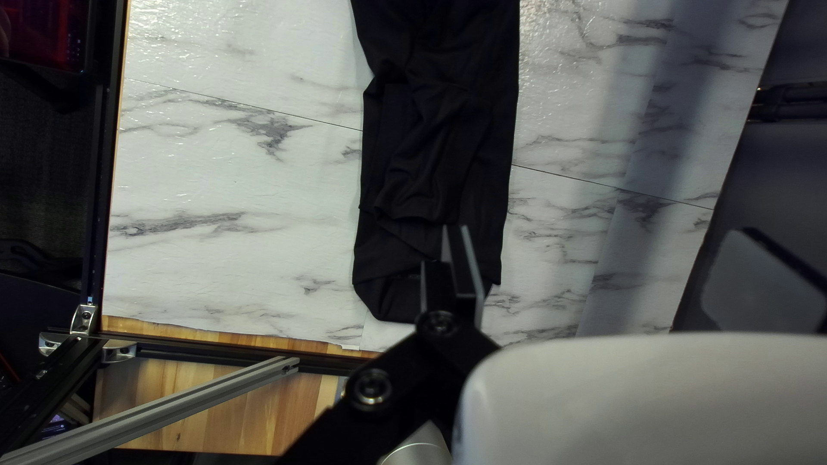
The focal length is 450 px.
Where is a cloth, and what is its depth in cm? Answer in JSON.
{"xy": [440, 44], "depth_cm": 48.3}
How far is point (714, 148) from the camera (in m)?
0.625
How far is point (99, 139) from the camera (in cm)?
48.9
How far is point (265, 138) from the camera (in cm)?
51.5
